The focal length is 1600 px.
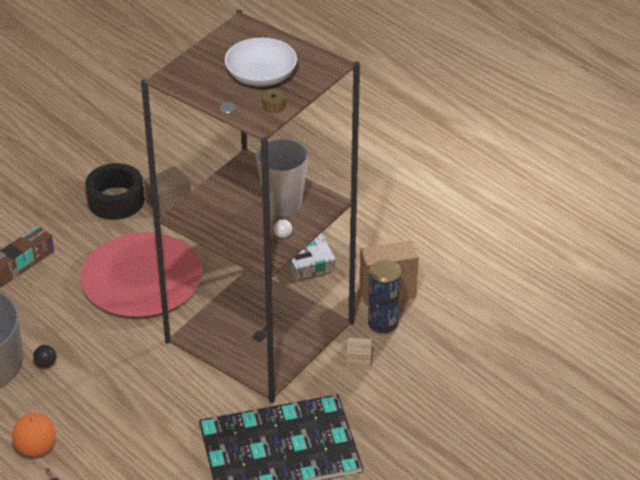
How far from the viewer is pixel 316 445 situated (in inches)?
101.20

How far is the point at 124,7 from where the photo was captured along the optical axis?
349.1cm

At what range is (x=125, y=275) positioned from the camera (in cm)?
287.0

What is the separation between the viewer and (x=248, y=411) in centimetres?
262.3

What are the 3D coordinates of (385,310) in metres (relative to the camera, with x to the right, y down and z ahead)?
(0.111, 0.120, 2.725)

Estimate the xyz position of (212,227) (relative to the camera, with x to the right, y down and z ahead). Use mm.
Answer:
(-171, -20, 2551)

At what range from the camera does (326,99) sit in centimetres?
325.3

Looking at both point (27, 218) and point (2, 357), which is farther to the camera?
point (27, 218)

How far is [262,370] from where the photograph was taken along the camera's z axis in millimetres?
2699

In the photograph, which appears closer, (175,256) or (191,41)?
(175,256)

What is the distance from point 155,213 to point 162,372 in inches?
12.09

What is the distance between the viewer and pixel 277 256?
2.50 metres

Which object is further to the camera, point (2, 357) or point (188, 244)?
point (188, 244)

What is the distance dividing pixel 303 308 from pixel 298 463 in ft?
1.16

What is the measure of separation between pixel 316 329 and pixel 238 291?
6.56 inches

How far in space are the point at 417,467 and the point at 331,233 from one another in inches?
22.32

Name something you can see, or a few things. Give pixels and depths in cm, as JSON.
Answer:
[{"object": "bowl", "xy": [260, 61], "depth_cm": 240.7}, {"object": "ball", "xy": [44, 356], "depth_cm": 268.3}]

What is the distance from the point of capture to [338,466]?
2539 mm
